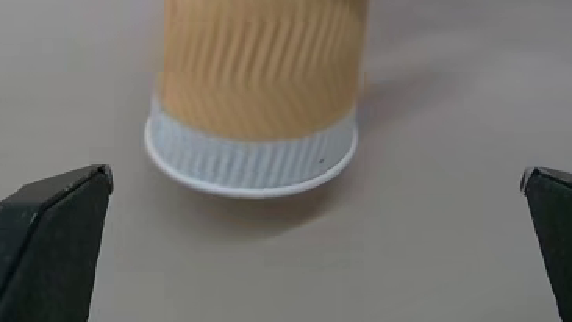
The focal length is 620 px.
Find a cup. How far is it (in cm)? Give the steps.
Pixel: (252, 116)
Endpoints: (166, 15), (364, 31)
Apparent span = √((364 − 166)² + (31 − 15)²) = 199 px
Physical span ≈ 5.6 cm
Distance from the camera = focal length × physical span ÷ apparent span = 620 × 5.6 ÷ 199 = 17.4 cm
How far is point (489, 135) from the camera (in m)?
0.237
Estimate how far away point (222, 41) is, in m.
0.167
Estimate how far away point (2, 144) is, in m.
0.229
